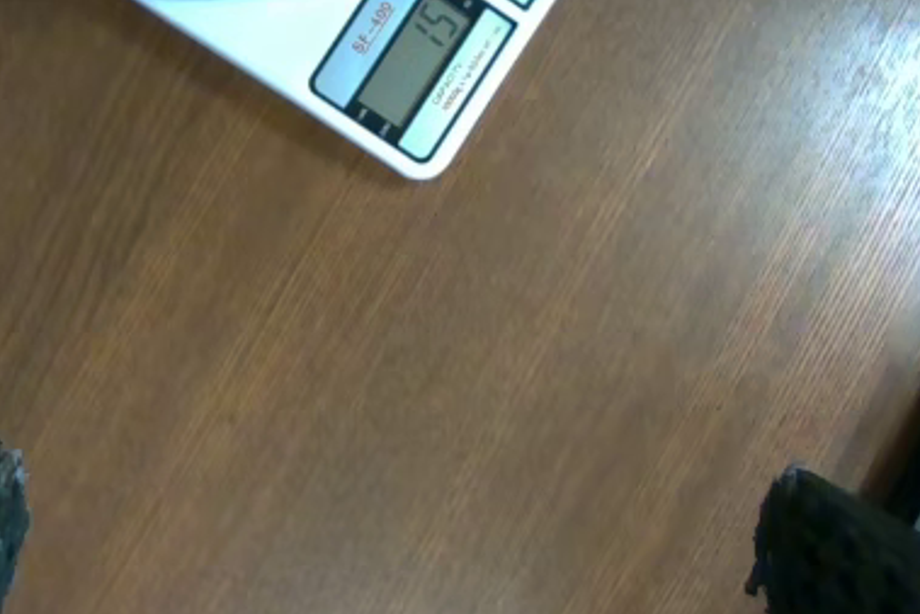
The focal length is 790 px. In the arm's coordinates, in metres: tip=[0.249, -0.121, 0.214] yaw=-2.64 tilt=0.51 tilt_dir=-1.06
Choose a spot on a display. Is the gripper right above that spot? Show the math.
Display: at (438, 23)
Spot straight below the gripper: (407, 342)
Gap right in the picture ~ 0.012 m
Gap up in the picture ~ 0.126 m
Picture right, in the arm's axes = (cos(yaw), sin(yaw)) = (cos(-2.64), sin(-2.64)) = (-0.877, -0.481)
Picture up, in the arm's axes = (-sin(yaw), cos(yaw)) = (0.481, -0.877)
Move = gap right * picture right + gap up * picture up = 0.012 * (-0.877, -0.481) + 0.126 * (0.481, -0.877) = (0.050, -0.116) m
Goal = tip + move = (0.249, -0.121) + (0.050, -0.116) = (0.299, -0.237) m
Distance to move = sqrt(0.050**2 + (-0.116)**2) = 0.126 m
Lined up (within 0.02 m)? 0.126 >= 0.02, so no
